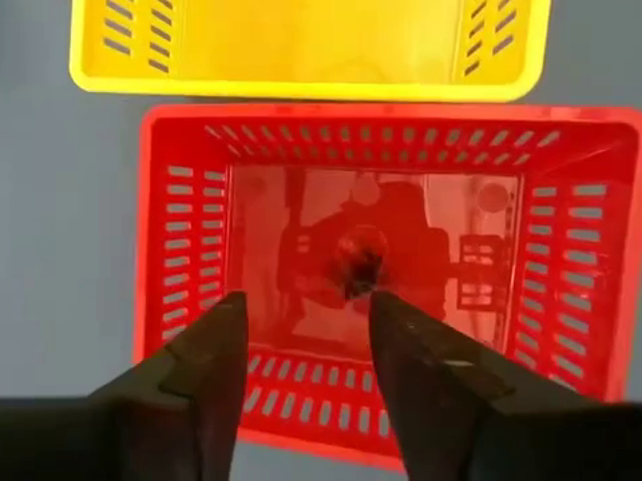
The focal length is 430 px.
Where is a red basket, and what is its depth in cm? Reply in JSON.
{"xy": [464, 206], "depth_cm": 17.8}
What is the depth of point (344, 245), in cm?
19.2
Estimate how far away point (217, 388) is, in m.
0.071
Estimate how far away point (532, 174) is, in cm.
16.5
